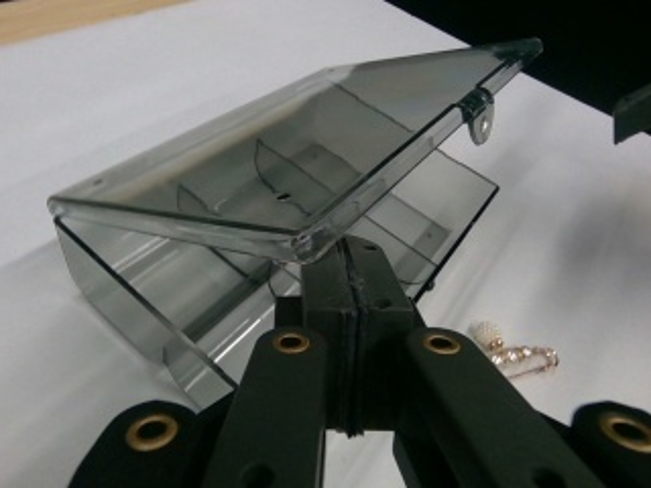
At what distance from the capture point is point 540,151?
1.242 feet

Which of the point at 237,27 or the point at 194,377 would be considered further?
the point at 237,27

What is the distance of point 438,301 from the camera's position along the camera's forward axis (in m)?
0.243

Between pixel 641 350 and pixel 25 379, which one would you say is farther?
pixel 641 350

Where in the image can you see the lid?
[296, 165]

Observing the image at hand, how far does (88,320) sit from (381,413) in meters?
0.151

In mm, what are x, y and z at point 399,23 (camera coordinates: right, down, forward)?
(79, -238, 479)

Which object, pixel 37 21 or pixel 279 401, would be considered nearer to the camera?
pixel 279 401

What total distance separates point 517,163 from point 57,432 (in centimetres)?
34.7

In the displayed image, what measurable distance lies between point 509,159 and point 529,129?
63mm

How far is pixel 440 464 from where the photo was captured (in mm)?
64

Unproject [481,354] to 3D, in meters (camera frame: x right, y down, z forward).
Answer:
(0.025, 0.018, 0.072)

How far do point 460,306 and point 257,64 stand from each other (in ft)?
0.805

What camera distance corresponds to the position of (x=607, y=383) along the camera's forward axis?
9.43 inches

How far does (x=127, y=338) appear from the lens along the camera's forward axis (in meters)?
0.183

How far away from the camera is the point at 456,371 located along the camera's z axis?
2.65 inches

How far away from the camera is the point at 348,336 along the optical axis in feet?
0.259

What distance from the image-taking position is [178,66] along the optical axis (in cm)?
32.4
